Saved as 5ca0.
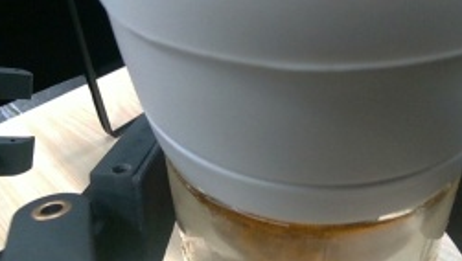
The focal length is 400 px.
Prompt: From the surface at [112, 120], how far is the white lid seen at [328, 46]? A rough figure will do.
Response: 401 millimeters.

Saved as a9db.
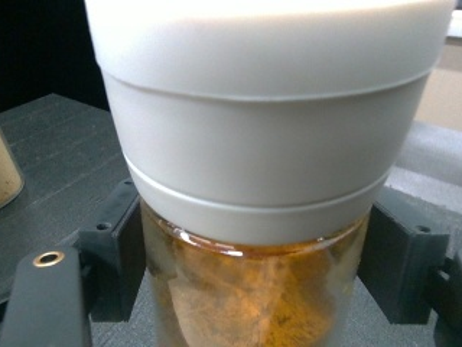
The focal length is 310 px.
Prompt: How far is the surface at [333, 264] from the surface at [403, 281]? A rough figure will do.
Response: 23 millimeters.

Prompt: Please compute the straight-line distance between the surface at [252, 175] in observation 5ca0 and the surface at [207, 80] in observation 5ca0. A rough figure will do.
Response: 18 millimeters.

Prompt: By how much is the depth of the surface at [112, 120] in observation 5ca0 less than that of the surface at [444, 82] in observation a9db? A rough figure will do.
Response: 741 millimeters.

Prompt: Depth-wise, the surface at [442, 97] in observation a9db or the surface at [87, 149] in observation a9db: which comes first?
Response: The surface at [87, 149] in observation a9db.

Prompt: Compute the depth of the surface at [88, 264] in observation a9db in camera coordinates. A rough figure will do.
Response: 72 millimeters.

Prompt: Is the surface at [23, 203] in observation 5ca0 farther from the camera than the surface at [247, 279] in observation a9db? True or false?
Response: True.

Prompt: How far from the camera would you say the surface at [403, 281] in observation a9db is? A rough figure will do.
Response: 77 millimeters.

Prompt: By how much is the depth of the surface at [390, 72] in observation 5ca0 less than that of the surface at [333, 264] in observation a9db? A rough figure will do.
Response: 22 millimeters.

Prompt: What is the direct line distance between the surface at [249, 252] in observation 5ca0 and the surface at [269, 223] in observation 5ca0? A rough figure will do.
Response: 9 millimeters.

